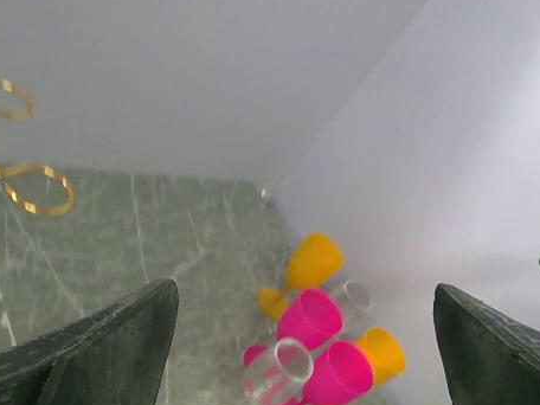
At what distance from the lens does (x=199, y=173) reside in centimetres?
102.6

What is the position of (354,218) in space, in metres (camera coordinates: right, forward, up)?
(0.184, 0.995, -0.035)

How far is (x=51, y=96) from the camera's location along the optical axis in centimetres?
72.3

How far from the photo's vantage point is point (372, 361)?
0.696 m

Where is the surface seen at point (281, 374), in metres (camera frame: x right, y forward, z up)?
(0.014, 0.560, -0.213)

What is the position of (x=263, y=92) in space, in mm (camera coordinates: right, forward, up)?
(-11, 908, 208)

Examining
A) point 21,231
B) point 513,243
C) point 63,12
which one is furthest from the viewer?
point 513,243

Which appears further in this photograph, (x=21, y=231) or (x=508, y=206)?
(x=508, y=206)

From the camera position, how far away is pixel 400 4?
0.874 m

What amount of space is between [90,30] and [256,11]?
0.816 ft

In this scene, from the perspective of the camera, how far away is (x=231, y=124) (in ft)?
3.091

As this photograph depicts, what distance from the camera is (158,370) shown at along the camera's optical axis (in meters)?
0.145

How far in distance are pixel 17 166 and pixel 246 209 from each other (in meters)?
0.455

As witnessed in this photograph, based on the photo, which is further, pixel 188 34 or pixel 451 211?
pixel 451 211

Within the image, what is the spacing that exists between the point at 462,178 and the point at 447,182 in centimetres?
3.0

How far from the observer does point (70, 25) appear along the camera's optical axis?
653mm

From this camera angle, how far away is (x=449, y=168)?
2.797 ft

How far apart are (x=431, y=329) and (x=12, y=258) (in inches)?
28.24

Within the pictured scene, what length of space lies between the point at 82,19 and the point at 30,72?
0.108 m

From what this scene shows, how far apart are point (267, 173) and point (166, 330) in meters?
0.982

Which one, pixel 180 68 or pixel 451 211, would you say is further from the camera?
pixel 451 211

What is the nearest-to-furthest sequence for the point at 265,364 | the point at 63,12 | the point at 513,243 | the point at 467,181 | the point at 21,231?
the point at 265,364, the point at 63,12, the point at 21,231, the point at 513,243, the point at 467,181

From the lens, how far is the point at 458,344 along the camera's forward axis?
118mm
